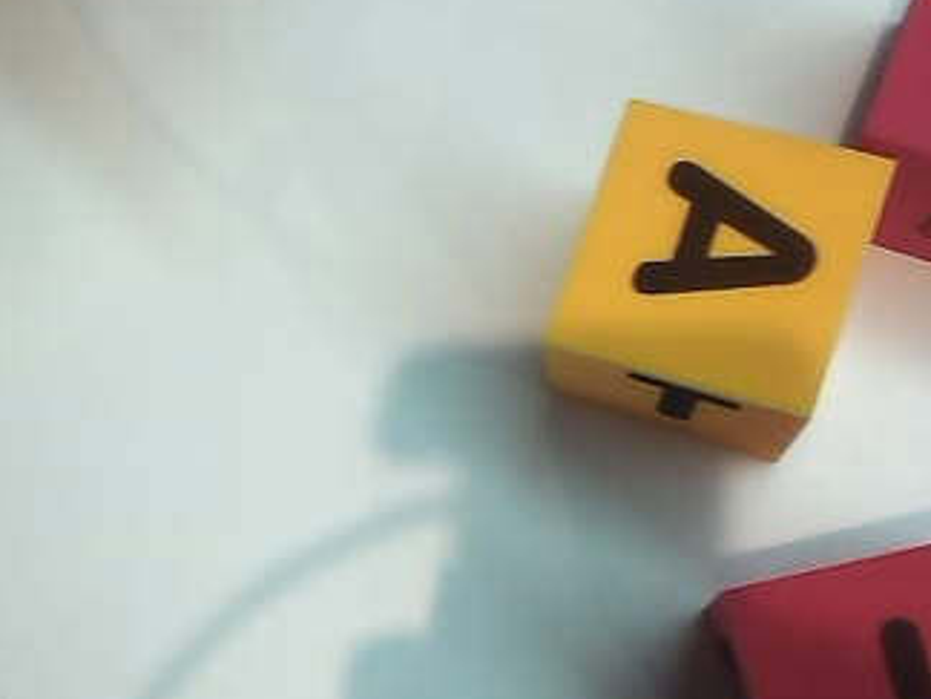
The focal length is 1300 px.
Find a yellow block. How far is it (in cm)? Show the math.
Location: (728, 231)
Edges: (588, 229), (842, 314)
Size in the image = √((842 − 588)² + (314 − 229)²) = 268 px
Physical size ≈ 4.7 cm
Distance from the camera = focal length × physical size ÷ size in the image = 1300 × 4.7 ÷ 268 = 22.8 cm
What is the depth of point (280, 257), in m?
0.312
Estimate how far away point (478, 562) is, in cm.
28.8
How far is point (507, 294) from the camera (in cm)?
29.9
